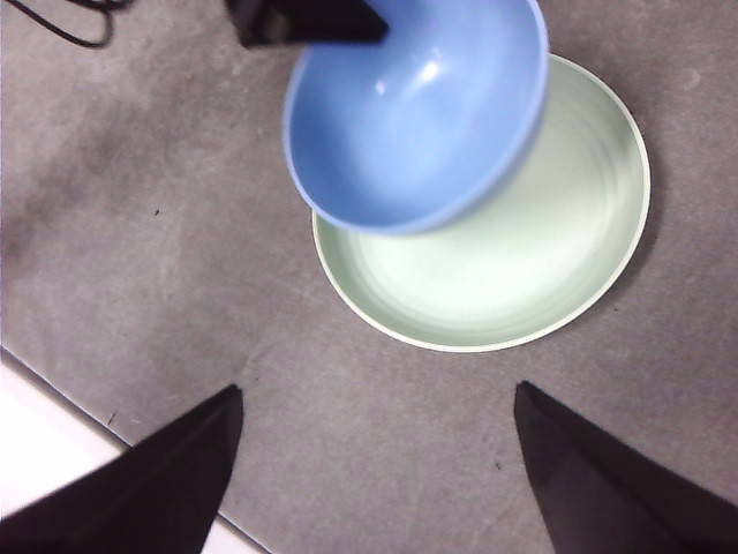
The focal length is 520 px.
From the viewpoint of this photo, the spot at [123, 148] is 0.447 m away.
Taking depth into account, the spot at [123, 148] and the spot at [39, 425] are 0.230 m apart.
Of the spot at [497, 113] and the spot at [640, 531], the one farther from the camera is the spot at [497, 113].
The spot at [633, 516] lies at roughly 0.075 m from the camera.
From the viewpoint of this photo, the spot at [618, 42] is 0.345 m away.
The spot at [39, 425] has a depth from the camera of 0.383 m.
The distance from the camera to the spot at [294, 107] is 0.273 m.
